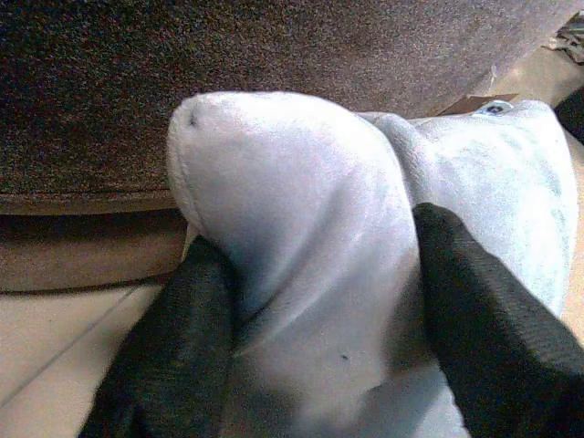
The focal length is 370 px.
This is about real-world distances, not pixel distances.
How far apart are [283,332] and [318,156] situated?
0.124 feet

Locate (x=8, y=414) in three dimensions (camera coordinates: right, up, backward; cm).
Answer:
(-23.8, -16.0, -30.3)

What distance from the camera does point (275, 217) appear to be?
7.1 cm

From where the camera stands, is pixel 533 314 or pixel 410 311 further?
pixel 410 311

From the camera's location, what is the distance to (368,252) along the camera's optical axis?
0.077 metres

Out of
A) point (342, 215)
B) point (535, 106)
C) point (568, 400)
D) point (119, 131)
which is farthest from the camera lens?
point (535, 106)

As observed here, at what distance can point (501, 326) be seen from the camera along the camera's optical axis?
6.0 centimetres

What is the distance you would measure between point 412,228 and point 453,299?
0.018 metres

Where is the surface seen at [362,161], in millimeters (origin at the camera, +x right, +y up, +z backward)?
(14, 12, -78)

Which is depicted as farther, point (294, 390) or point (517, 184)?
point (517, 184)

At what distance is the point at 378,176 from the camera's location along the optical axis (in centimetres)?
7.9

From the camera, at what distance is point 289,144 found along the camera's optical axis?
70 millimetres

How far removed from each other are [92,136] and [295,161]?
123 mm

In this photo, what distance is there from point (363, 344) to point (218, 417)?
34 mm

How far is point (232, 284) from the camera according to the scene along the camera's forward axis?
78 mm

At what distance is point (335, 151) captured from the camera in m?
0.075

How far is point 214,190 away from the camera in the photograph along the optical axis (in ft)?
0.227

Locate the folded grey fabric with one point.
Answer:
[292,183]
